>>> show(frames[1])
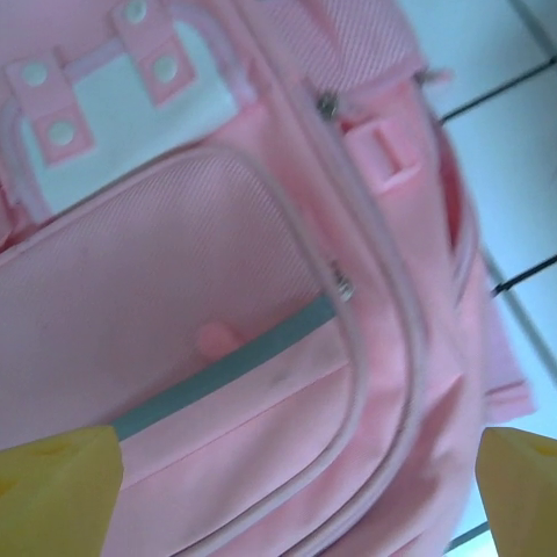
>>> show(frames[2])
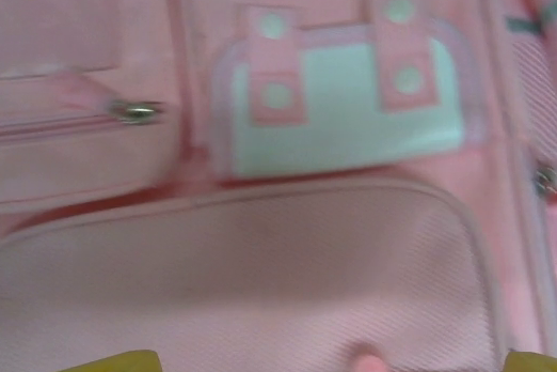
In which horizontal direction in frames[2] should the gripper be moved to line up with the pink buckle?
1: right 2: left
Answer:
1: right
